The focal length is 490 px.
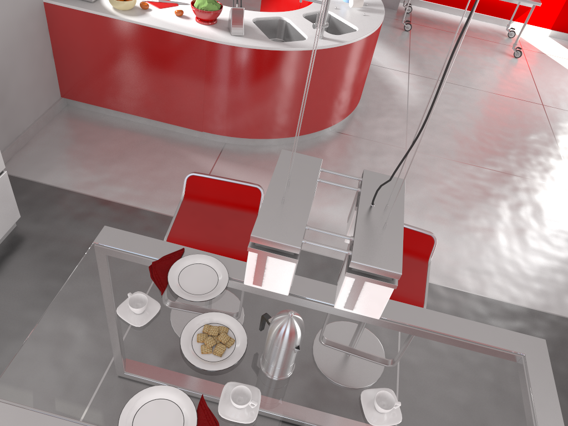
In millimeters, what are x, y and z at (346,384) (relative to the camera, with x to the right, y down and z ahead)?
(199, 542, 1557)

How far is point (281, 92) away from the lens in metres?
3.73

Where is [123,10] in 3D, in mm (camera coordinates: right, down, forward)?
(-1144, -1450, 3518)

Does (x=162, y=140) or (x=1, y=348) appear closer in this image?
(x=1, y=348)

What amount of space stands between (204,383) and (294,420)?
29cm

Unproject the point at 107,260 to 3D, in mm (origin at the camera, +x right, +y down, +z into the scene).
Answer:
(-632, 172, 1765)

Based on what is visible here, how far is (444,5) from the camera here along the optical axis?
6989mm

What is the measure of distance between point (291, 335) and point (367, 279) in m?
0.49

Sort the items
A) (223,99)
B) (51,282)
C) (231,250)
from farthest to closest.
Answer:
(223,99) → (51,282) → (231,250)

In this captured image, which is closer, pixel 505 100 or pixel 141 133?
pixel 141 133

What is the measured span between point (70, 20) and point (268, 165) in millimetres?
1768

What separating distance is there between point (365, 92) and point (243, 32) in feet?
6.11

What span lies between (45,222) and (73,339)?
1871 mm

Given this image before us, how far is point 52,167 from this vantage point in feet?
11.6

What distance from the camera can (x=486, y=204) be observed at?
3.96 m

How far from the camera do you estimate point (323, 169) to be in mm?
1150

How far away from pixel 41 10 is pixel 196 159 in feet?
4.89

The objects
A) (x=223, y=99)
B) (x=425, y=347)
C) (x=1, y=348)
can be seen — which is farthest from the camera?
(x=223, y=99)

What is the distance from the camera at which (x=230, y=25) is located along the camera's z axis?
11.5ft

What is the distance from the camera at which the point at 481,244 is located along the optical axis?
11.8ft

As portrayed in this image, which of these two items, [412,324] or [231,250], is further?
[231,250]

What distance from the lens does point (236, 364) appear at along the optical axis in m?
1.55

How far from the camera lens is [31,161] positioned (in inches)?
139
